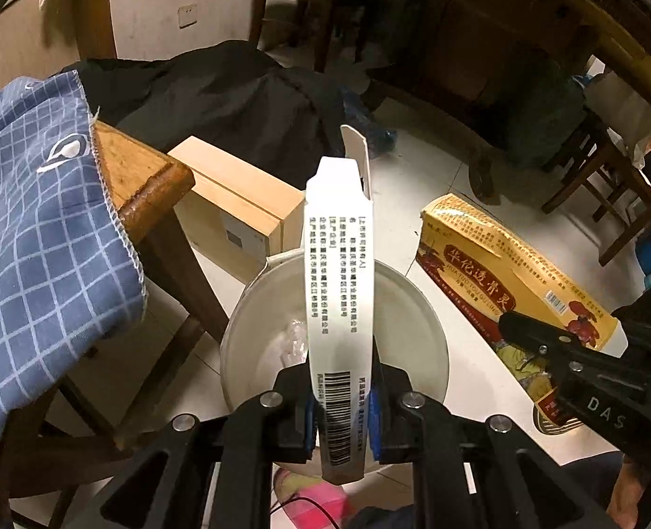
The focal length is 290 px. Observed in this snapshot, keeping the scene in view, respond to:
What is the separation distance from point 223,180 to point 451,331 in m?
0.529

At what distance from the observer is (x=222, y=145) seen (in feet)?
1.805

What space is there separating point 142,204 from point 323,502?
1.543 ft

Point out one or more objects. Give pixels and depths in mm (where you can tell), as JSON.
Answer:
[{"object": "table", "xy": [507, 20]}, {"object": "tan cardboard box", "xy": [236, 204], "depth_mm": 356}, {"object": "white bucket", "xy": [419, 307], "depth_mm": 322}, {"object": "blue checked cloth", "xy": [29, 232]}]

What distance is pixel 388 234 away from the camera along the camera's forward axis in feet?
2.204

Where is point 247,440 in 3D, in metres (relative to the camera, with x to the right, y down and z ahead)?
(-0.021, 0.045, 0.063)

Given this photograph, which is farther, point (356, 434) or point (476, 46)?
point (476, 46)

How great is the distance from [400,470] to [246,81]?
96.5 centimetres

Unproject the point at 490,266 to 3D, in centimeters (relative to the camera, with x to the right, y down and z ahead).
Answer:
(9.5, 0.1, 14.8)

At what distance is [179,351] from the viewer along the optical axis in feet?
0.830

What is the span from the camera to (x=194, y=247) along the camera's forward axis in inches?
22.51

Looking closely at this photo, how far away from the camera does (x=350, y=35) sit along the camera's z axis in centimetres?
108.7

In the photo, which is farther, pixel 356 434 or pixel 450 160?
pixel 450 160

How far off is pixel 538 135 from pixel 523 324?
1102mm

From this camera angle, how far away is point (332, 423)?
92mm

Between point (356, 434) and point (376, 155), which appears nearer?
point (356, 434)

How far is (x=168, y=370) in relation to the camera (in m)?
0.241

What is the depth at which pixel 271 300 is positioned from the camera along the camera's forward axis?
354mm
